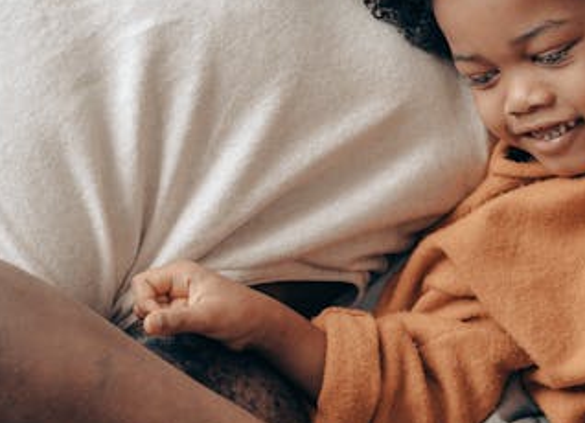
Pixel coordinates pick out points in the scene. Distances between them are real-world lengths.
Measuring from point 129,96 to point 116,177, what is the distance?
63mm

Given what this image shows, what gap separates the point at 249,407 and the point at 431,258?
23cm

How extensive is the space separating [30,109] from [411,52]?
33cm

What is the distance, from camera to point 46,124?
36.6 inches

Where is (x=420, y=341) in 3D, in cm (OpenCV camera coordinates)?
(11, 11, 102)

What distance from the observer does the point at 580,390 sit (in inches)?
39.7

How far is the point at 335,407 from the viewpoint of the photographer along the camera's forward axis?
971mm

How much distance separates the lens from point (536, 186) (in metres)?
1.03

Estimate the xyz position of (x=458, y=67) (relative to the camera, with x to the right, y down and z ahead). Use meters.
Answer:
(0.14, -0.12, 1.03)

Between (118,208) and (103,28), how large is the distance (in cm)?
14

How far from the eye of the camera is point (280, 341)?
970mm

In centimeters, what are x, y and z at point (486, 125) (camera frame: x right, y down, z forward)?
(17, -8, 107)

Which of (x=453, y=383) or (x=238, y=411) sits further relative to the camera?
(x=453, y=383)

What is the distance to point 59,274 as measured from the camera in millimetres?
935

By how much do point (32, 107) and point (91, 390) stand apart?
24cm

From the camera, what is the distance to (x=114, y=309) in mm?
991

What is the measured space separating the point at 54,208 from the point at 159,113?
111 millimetres

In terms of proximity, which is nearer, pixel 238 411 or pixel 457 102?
pixel 238 411

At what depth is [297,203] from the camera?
1.02 metres

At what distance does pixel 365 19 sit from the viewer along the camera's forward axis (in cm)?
105
